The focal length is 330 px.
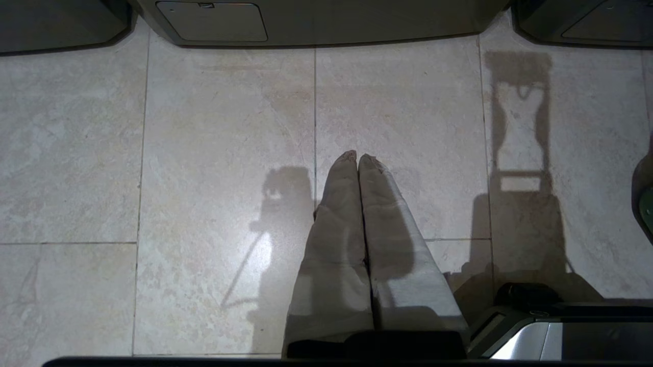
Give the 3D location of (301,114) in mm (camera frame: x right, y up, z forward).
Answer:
(-48, 138, 655)

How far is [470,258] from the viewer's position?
2.058ft

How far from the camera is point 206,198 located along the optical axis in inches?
25.10

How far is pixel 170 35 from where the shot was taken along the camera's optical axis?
23.98 inches

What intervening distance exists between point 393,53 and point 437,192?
0.953 ft

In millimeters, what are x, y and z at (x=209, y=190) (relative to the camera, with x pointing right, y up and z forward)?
(-222, -9, 639)

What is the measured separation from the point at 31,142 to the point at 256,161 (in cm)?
43.9

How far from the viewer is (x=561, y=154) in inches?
25.54

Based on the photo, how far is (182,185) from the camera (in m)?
0.640

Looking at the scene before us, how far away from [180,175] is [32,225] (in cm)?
29.7

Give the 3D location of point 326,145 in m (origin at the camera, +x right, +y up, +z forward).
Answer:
(0.001, 0.079, 0.650)

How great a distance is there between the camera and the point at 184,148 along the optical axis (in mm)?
646

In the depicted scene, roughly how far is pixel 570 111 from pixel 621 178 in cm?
15.9

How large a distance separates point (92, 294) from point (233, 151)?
1.242ft

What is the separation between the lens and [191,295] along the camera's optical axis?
622mm

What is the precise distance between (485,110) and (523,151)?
10.8 centimetres

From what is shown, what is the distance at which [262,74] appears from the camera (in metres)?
0.662

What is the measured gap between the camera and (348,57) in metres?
0.667
